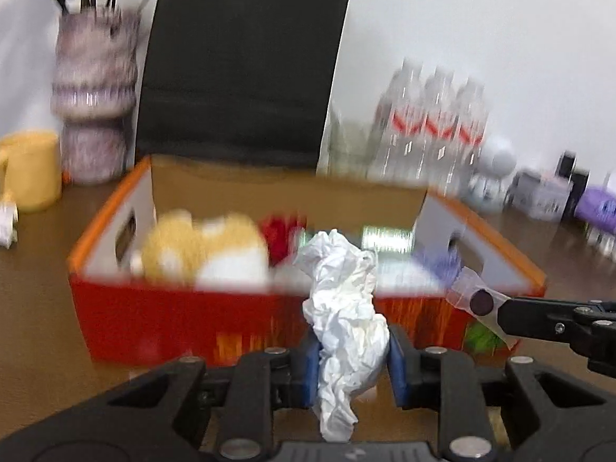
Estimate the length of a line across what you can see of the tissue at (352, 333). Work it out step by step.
Real size ≈ 2.3 cm
Edges: (318, 338), (388, 329)
Size in the image = sqrt((388 - 318)^2 + (338 - 329)^2) = 71 px
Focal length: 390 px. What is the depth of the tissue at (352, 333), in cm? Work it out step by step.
Depth = focal length * real size / size in the image = 390 * 2.3 / 71 = 12.6 cm
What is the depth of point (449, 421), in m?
0.068
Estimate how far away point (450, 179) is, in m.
0.704
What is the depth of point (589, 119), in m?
0.773
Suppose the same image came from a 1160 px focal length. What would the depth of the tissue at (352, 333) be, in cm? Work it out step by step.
Depth = focal length * real size / size in the image = 1160 * 2.3 / 71 = 37.6 cm
